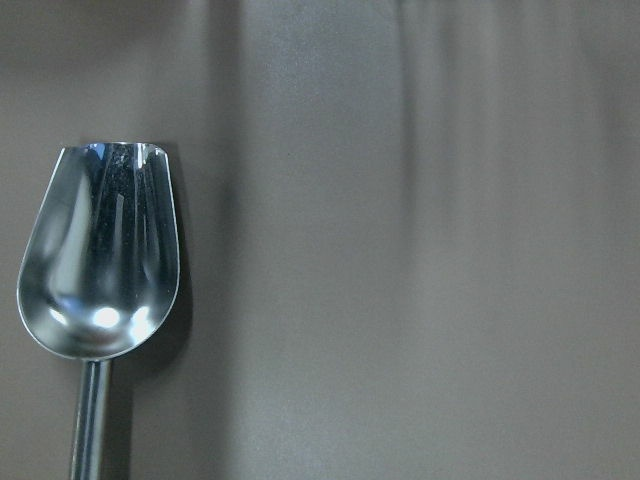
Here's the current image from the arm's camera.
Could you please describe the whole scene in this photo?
A shiny metal scoop lies on a plain grey surface, with its handle running out of the bottom of the picture. Bright reflections show inside its bowl, and soft shadows fall across the surface. The rest of the surface is mostly empty.

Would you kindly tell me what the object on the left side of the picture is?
It is a shiny metal scoop with a straight handle.

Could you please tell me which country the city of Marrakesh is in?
Morocco

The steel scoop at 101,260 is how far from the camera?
29.5 cm

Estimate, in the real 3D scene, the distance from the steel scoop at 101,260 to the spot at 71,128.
10.4 cm

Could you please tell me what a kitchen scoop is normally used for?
Scooping up dry foods or ice

